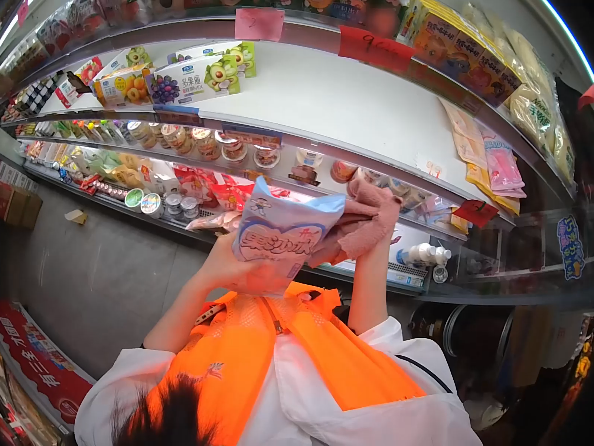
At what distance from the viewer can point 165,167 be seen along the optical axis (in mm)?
1033

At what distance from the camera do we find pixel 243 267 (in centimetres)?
33.1

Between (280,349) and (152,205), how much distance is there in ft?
3.112

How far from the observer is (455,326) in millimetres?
931

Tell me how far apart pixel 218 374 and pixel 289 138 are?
495 millimetres

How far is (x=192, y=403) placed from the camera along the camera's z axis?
0.141 meters

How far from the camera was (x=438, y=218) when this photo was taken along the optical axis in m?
0.822

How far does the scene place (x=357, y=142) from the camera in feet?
1.715

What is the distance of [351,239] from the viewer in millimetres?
330

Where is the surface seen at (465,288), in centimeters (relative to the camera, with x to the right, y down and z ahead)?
(91.6, 34.5, 94.7)

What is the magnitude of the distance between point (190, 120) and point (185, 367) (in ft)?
1.833

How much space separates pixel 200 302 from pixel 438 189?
63.6 cm

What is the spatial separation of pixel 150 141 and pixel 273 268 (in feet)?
2.495

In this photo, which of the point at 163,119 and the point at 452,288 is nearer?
the point at 163,119

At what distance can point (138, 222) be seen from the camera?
1197 millimetres

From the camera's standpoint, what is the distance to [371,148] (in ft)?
1.731

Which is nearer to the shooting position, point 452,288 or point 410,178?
point 410,178

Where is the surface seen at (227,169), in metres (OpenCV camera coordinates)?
(-0.251, -0.196, 0.787)

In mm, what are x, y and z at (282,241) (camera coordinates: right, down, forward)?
(-21, 26, 326)

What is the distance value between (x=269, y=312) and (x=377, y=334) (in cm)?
18.7
